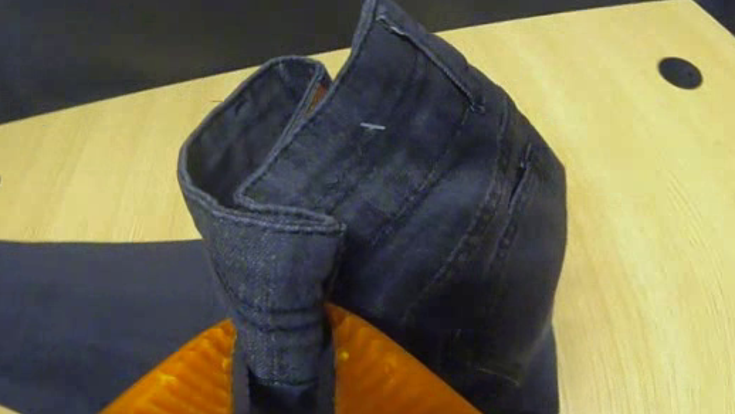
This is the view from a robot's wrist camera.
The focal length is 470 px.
| spatial distance the point at (2, 190) to the point at (29, 230) (cm) | 12.1 |
| distance from the point at (145, 92) to the point at (109, 227) (cm) | 23.4 |
| viewer distance to the point at (145, 92) (cm) | 49.8 |
